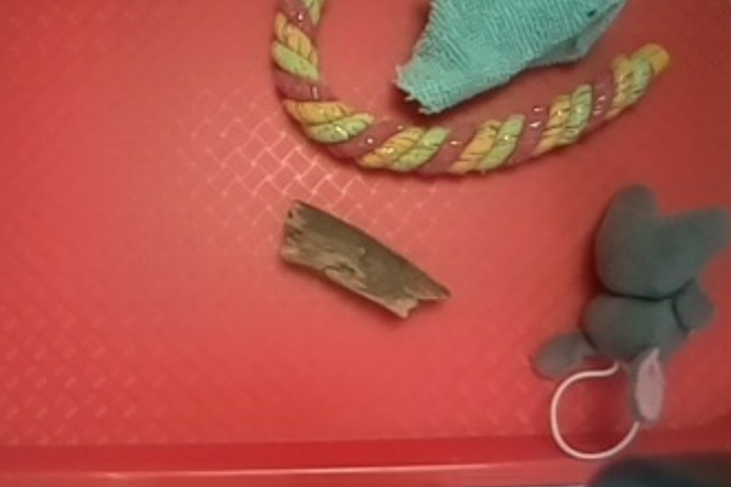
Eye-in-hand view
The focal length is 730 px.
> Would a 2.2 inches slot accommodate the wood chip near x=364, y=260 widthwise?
Yes
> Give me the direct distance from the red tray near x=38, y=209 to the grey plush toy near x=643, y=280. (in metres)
Around 0.23 metres, point to point.
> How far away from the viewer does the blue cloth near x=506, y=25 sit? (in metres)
The depth is 0.27 metres.
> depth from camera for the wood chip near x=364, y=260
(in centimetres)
28 centimetres, roughly.
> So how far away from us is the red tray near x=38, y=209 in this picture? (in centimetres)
That's 29 centimetres.
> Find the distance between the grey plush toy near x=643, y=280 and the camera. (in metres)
The camera is 0.26 metres from the grey plush toy near x=643, y=280.
